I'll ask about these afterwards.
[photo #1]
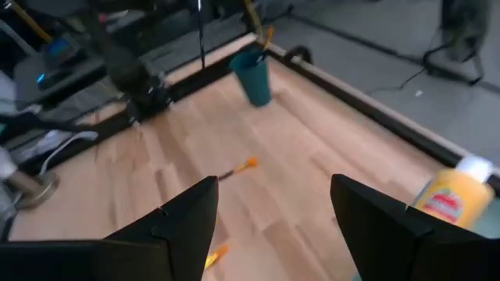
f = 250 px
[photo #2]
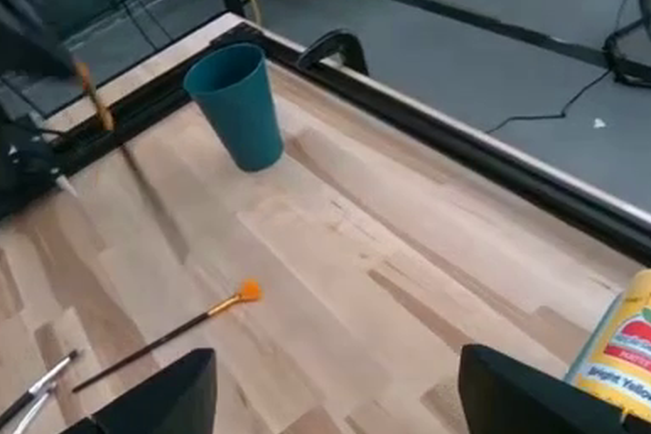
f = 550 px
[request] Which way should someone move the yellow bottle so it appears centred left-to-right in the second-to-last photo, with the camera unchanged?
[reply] Left.
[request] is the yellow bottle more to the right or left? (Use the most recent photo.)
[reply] Right.
